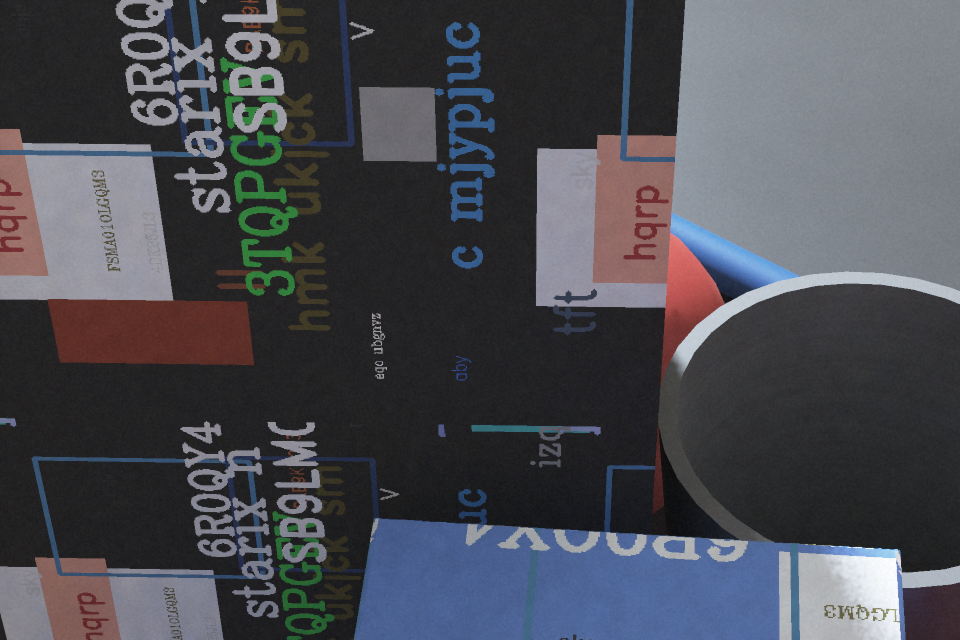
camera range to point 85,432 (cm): 32.5
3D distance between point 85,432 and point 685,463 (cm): 9.5
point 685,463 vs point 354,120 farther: point 685,463
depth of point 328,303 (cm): 30.5
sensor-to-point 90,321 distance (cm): 30.9
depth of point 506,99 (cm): 28.0
